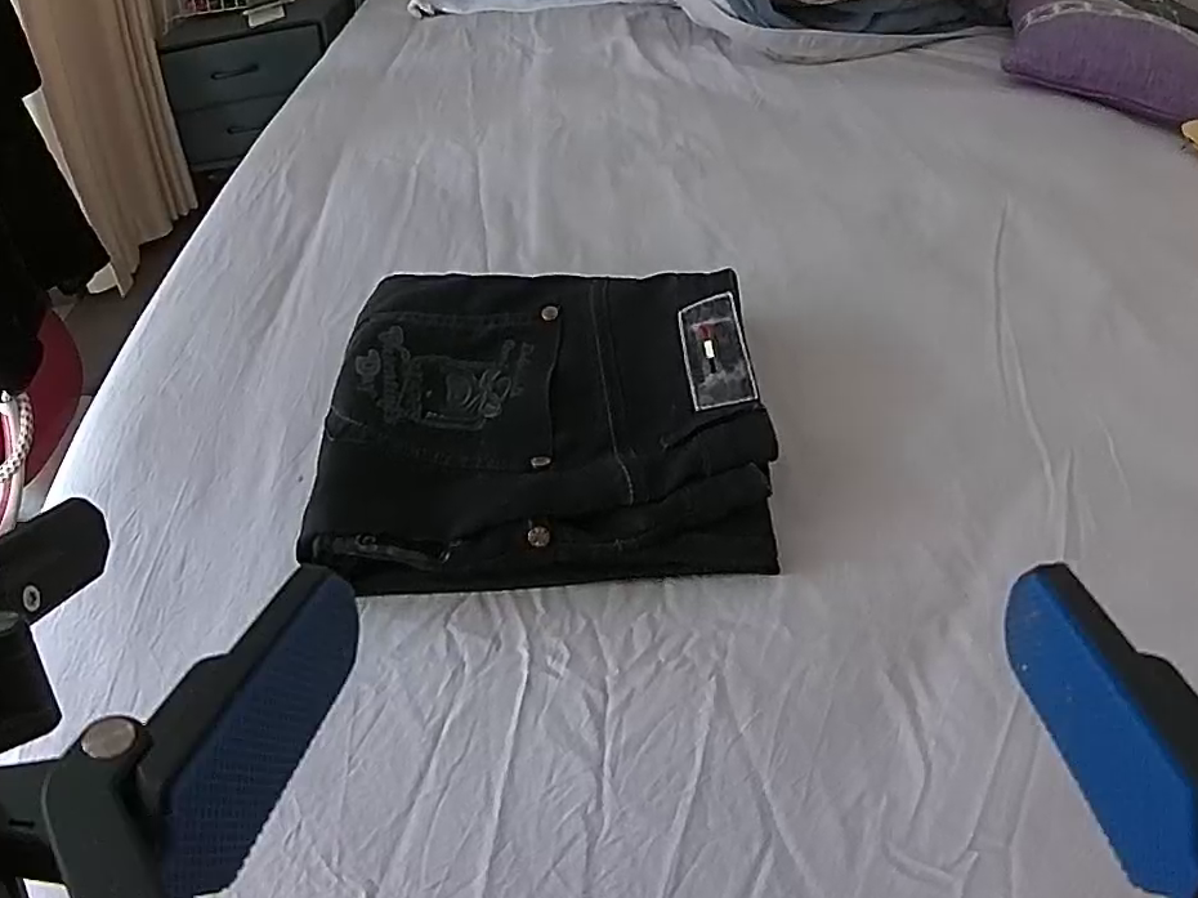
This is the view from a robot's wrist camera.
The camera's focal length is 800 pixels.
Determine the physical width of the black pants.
25.3 cm
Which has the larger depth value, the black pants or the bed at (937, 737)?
the black pants
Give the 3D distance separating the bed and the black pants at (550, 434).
26.1 cm
